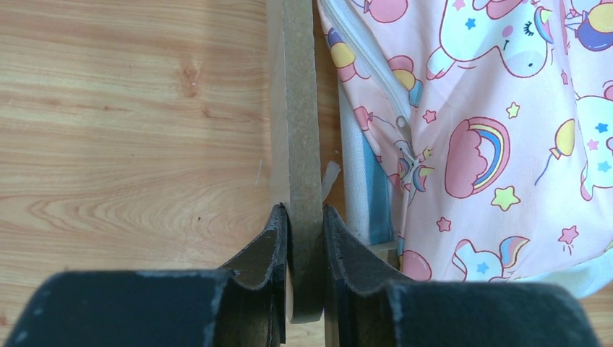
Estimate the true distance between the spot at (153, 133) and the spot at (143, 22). ~9.5 cm
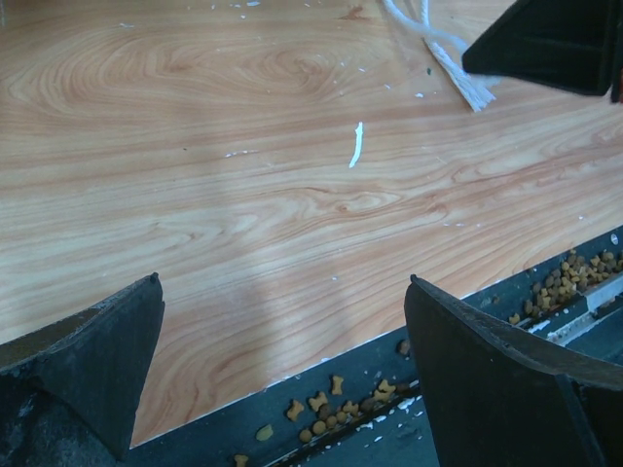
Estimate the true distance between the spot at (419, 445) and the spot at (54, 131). ~24.0 cm
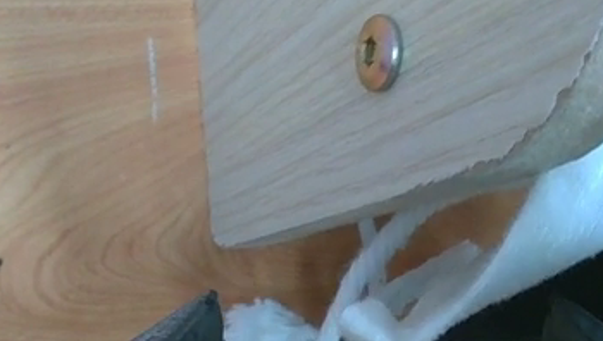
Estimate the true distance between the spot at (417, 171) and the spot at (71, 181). ~11.1 cm
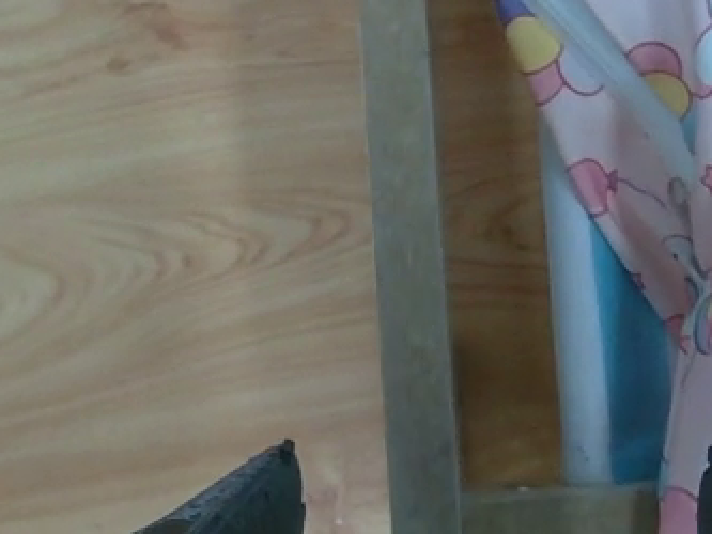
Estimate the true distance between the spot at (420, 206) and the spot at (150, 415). ~18.3 cm
